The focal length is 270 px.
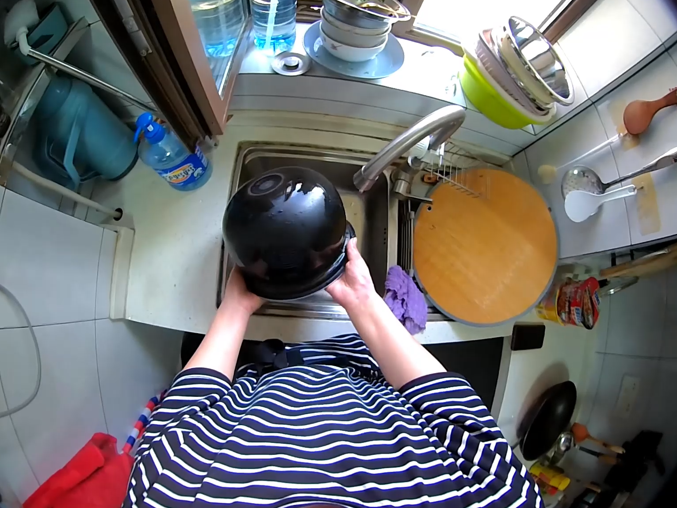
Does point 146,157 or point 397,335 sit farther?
point 146,157

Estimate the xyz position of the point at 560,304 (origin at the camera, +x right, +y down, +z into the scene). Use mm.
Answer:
(620, 145, 557)

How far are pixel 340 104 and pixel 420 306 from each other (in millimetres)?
514

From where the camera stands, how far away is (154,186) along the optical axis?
579mm

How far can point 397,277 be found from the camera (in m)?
0.646

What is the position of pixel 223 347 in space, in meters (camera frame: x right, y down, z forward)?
(-0.173, 0.145, 0.372)

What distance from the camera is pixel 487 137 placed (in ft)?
2.125

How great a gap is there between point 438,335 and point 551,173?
525 millimetres

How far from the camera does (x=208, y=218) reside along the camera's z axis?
23.10 inches

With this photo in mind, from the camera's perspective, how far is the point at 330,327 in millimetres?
576

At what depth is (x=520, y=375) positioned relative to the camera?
25.86 inches

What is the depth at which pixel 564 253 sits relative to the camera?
50.1cm

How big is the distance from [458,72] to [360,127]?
0.281 meters

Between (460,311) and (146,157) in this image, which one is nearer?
(146,157)

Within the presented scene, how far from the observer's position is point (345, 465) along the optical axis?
19.0cm

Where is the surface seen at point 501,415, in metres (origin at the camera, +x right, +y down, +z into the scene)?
(0.528, 0.512, 0.633)

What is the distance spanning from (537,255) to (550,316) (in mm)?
245

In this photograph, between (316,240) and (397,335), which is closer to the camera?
(397,335)

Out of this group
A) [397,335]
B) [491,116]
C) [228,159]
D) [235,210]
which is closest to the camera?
[397,335]

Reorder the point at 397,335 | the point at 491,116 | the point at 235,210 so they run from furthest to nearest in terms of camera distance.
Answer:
the point at 491,116 → the point at 235,210 → the point at 397,335

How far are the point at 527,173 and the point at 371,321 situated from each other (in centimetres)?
64.4

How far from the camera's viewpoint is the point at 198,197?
0.594 m

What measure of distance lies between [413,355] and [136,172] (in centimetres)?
77.4
